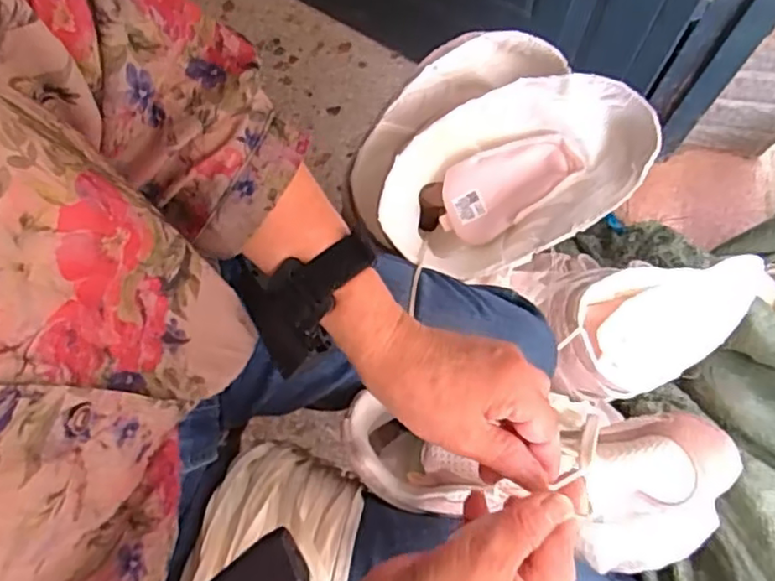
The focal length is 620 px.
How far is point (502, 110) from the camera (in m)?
0.508
